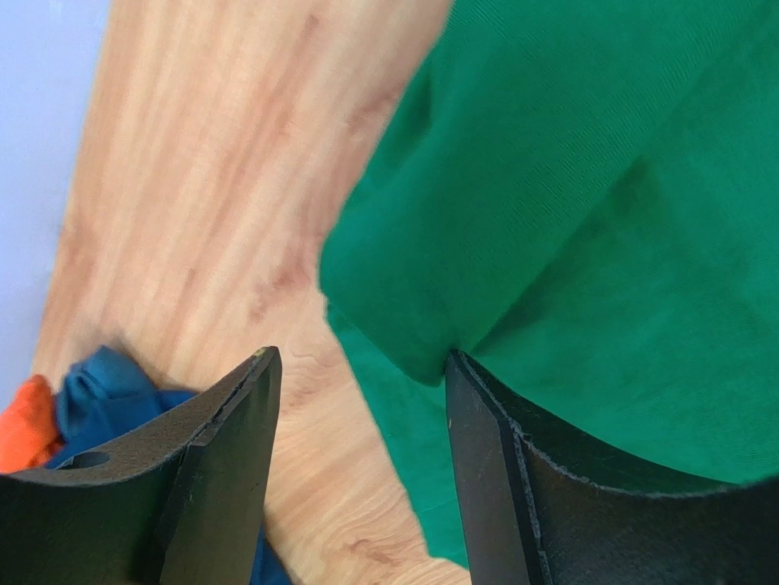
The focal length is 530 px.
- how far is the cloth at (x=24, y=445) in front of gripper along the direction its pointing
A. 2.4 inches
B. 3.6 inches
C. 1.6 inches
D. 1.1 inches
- D
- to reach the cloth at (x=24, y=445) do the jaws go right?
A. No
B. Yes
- A
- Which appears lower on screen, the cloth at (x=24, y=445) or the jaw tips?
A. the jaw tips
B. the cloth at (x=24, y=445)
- B
